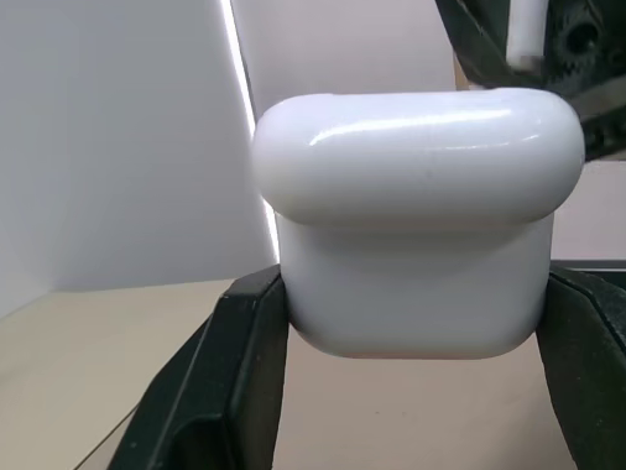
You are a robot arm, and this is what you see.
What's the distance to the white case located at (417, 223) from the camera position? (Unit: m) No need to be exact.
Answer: About 0.08 m from the camera.
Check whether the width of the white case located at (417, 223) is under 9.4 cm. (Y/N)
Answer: Y.
